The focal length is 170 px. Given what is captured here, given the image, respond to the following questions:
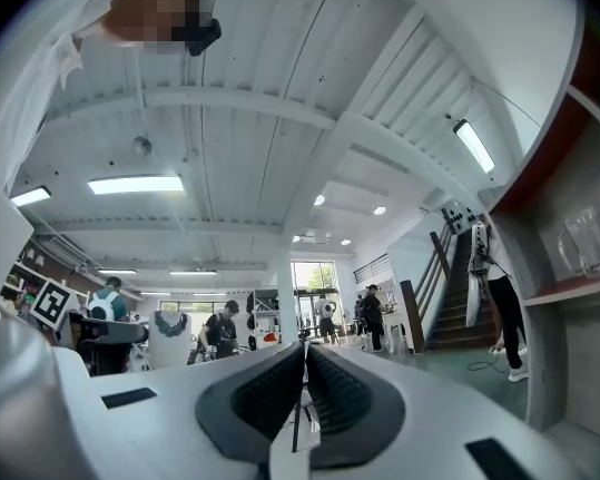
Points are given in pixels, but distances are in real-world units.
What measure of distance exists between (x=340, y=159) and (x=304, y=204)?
790 mm

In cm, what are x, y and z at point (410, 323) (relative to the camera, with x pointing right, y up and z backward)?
(191.9, -141.9, -237.6)

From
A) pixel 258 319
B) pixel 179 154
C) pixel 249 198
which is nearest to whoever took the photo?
pixel 179 154

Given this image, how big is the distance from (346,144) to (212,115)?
1.346m

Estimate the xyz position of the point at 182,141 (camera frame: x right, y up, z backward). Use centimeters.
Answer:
(-126.6, 108.0, -151.7)

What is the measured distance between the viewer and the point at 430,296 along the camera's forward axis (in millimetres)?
2755

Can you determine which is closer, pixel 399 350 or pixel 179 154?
pixel 179 154

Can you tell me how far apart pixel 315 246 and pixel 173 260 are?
13.444 ft

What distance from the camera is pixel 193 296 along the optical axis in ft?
14.393

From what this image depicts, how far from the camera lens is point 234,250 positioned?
12.264 feet

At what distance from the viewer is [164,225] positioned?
2538 mm

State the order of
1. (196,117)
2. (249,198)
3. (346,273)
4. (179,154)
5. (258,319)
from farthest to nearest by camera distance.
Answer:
(346,273) → (258,319) → (249,198) → (179,154) → (196,117)

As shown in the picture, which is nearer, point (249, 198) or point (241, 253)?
point (249, 198)

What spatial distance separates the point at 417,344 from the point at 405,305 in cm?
73.0

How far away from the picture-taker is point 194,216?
102.57 inches

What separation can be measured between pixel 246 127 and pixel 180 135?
70.5cm

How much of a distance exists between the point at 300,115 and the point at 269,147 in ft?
1.884

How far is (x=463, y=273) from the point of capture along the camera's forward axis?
308.9 centimetres

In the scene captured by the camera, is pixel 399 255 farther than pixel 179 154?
Yes

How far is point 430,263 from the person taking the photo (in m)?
3.247

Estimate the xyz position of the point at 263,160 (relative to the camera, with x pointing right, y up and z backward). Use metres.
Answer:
(-0.441, 0.952, -1.943)

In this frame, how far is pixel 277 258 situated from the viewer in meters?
3.203

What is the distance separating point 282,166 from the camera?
204.9 centimetres
